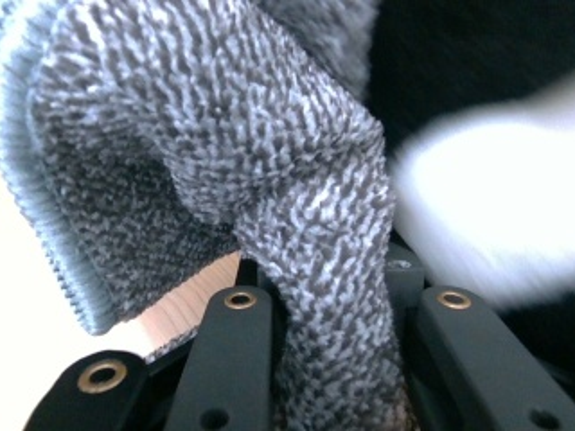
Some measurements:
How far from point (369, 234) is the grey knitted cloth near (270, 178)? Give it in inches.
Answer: About 0.9 inches.
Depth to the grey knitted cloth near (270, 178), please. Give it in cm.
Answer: The depth is 7.3 centimeters.
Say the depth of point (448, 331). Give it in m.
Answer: Looks like 0.065 meters.
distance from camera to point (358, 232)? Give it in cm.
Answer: Somewhere near 7.5 centimeters.
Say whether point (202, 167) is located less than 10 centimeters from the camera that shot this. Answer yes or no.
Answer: yes
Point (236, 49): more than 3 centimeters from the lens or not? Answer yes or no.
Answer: yes
